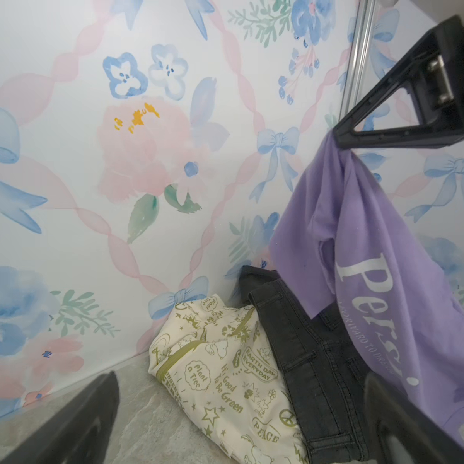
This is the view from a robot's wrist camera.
<question>Figure out whether the cloth at (379, 257) lies left or right of the hand.
(A) right (B) left</question>
<answer>A</answer>
<question>Which way is the dark grey denim garment at (308, 353) from the gripper, left or right?
(A) left (B) right</question>
<answer>B</answer>
<question>Robot self-check: advance 50 cm in gripper direction; still short of the dark grey denim garment at (308, 353)?
(A) Yes (B) No</question>
<answer>B</answer>
<question>How far away does the cloth at (379, 257) sit from the point where this was shot?
(A) 18.9 cm (B) 26.6 cm (C) 37.6 cm</question>
<answer>A</answer>
